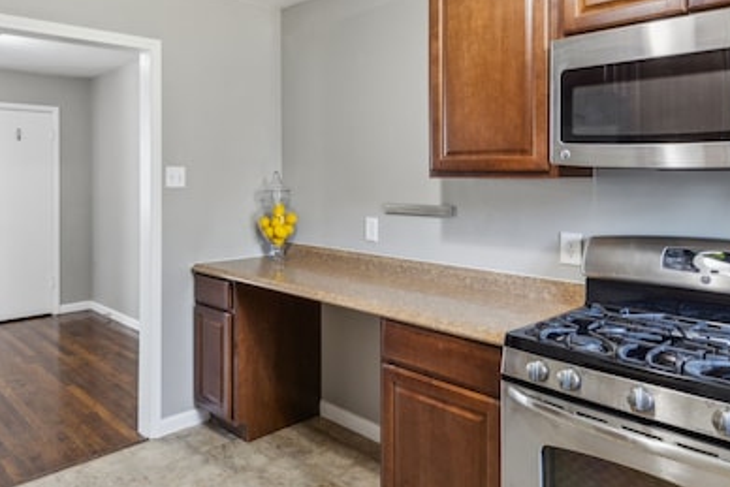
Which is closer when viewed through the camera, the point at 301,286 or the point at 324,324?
the point at 301,286

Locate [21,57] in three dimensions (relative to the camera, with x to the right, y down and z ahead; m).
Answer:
(-2.73, -1.48, 4.46)

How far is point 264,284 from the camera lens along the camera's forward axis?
269 cm

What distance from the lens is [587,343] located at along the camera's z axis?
1742 mm

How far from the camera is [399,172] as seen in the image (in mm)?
2959

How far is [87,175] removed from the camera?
5626 millimetres

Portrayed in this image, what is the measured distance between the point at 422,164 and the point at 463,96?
678mm

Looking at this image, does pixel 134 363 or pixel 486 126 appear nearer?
pixel 486 126

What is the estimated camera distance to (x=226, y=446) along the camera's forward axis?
306 cm

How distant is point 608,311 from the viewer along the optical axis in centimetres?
213

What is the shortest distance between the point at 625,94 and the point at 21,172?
5.09 meters

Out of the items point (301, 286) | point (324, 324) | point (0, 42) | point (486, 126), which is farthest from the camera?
point (0, 42)

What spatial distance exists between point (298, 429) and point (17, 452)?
137 centimetres

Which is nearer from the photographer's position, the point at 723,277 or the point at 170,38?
the point at 723,277

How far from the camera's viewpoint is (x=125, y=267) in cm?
519

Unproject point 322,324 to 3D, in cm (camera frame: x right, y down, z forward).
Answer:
(-24, 43, 339)

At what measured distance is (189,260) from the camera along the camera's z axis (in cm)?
319

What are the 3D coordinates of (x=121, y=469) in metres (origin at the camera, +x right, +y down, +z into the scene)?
(-1.11, 1.02, 2.78)

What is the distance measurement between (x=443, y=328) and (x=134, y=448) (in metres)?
1.83

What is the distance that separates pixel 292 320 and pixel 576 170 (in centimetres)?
173

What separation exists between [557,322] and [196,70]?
2.21m

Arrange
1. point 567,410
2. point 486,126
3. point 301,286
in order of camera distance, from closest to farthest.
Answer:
point 567,410
point 486,126
point 301,286

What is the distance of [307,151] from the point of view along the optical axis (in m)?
3.40
